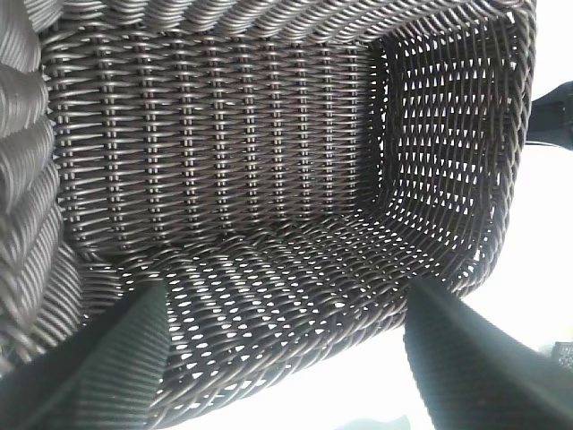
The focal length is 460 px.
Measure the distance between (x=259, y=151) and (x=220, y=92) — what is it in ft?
0.152

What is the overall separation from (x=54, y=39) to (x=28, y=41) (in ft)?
0.169

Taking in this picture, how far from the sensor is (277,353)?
0.690 feet

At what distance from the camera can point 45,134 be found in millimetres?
202

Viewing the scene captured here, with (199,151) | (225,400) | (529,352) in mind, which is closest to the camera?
(529,352)

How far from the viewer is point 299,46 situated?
29.9cm

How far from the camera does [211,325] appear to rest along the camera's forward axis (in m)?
0.225

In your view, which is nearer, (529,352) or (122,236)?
(529,352)

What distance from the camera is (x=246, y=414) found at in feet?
1.198

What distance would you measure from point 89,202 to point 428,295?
194 mm

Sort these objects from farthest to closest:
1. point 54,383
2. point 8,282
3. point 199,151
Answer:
point 199,151
point 8,282
point 54,383

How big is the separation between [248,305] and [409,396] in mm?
330

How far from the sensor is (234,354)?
0.683 ft

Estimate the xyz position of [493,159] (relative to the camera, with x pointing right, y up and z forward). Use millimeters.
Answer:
(126, 27, 290)

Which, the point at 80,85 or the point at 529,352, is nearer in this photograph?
the point at 529,352

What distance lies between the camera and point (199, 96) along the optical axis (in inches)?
10.63

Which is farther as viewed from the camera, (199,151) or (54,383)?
(199,151)

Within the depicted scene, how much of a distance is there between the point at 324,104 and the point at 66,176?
173 millimetres

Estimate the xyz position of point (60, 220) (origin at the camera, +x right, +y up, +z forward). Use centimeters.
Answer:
(-11.4, -0.9, 22.8)

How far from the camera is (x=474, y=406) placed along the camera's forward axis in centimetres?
9.3

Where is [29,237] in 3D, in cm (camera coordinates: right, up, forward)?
(-8.9, -1.2, 15.8)

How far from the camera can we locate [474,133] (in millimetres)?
300

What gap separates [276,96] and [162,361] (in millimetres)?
221
